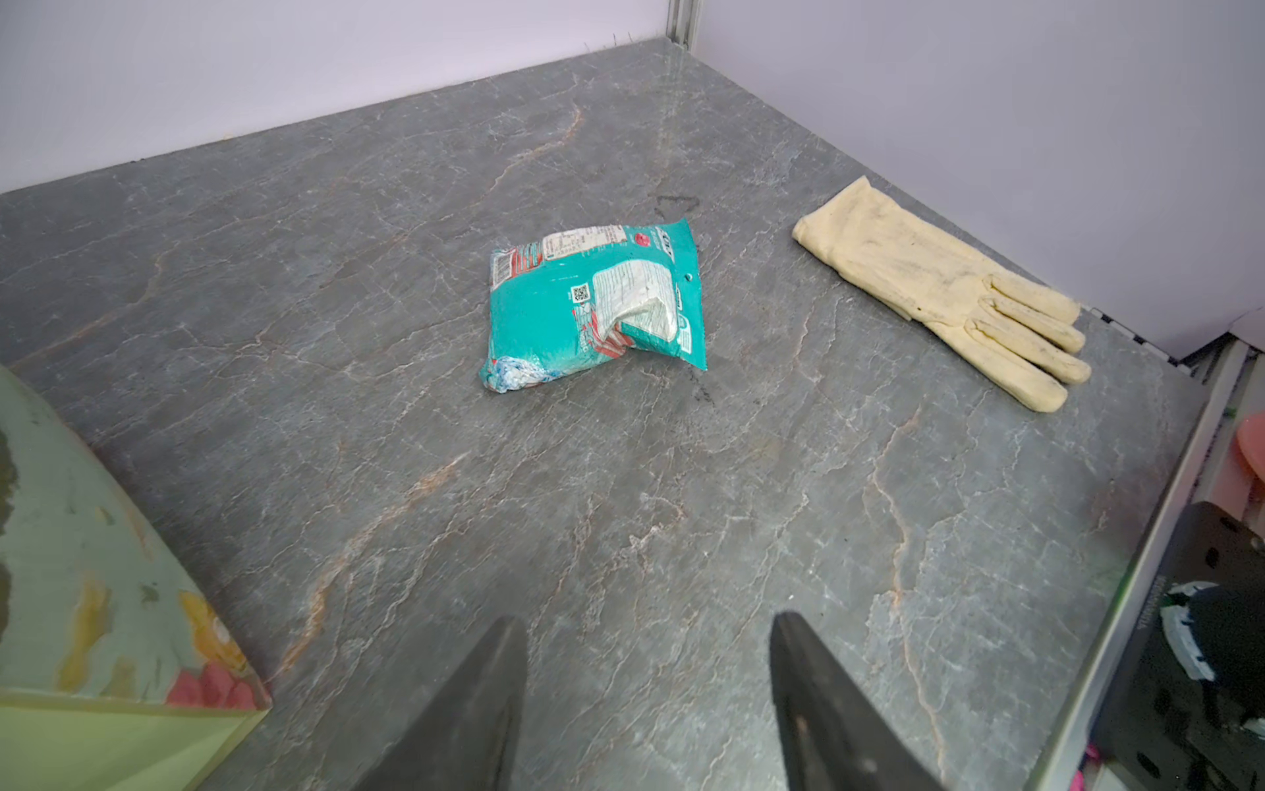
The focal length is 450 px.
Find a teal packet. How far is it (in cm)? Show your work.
Location: (595, 292)
Edge pixels: (490, 316), (700, 292)
Size in the image = sqrt((700 - 490)^2 + (316 - 292)^2) = 211 px
Physical size ≈ 14.4 cm
Depth = focal length * physical size / size in the image = 450 * 14.4 / 211 = 30.7 cm
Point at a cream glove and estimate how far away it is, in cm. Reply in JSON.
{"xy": [933, 278], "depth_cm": 38.2}
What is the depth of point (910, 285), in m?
0.376
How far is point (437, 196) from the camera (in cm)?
40.1
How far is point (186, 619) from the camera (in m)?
0.179
